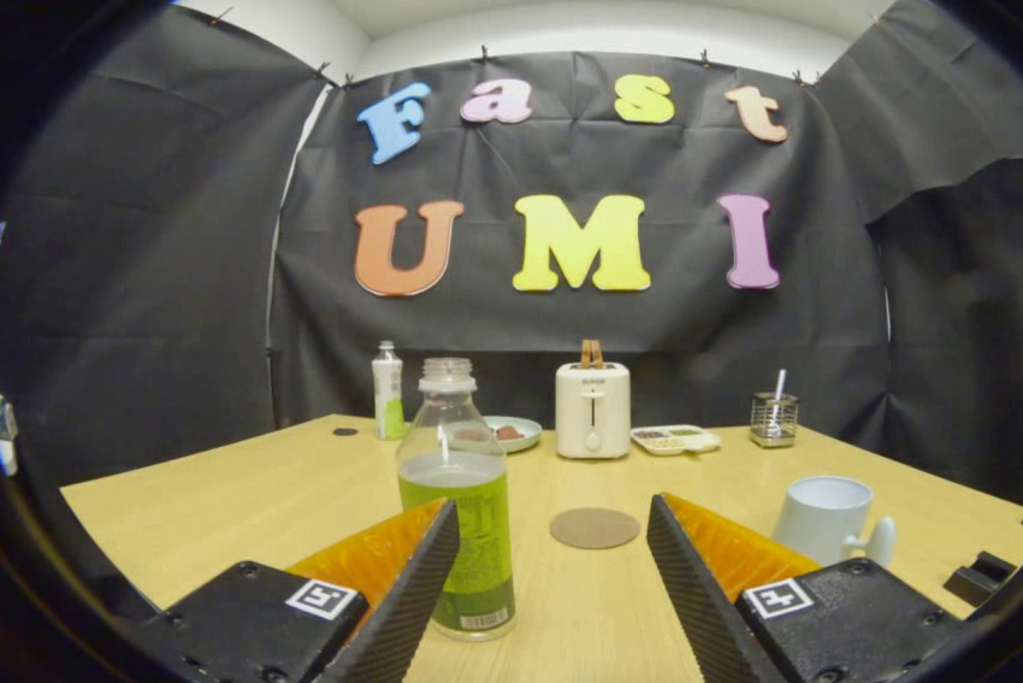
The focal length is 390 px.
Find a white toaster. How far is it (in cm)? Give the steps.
Location: (591, 410)
Edges: (556, 410), (630, 410)
Size in the image = 630 − 556 = 74 px
Real size ≈ 11.8 cm
Distance from the camera = focal length × real size / size in the image = 390 × 11.8 / 74 = 62.2 cm
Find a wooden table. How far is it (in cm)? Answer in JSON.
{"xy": [260, 498], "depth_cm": 31.7}
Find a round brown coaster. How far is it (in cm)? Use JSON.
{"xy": [595, 527], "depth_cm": 35.9}
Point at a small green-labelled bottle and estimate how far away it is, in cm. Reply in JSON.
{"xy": [390, 390], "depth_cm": 67.4}
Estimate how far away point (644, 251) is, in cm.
93.0
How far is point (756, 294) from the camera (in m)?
0.918
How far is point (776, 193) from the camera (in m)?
0.893
